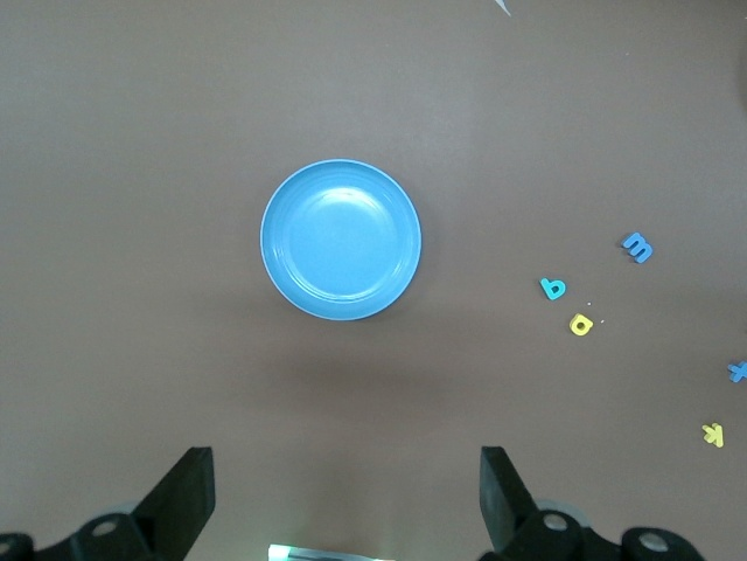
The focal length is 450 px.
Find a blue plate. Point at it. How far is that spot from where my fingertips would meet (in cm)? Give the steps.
Where the fingertips would meet: pixel (348, 456), depth: about 16.4 cm
Blue plate: pixel (340, 240), depth: about 57.5 cm
Forward = object depth - fingertip depth = 57.5 - 16.4 = 41.1 cm
Right of the fingertips: about -3.6 cm
Down from the fingertips: about -12.0 cm
Total distance = sqrt(forward^2 + right^2 + down^2) = sqrt(41.1^2 + (-3.6)^2 + (-12.0)^2) = 43.0 cm
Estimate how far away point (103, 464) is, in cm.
64.4
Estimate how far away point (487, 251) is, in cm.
58.1
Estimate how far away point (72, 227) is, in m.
0.58
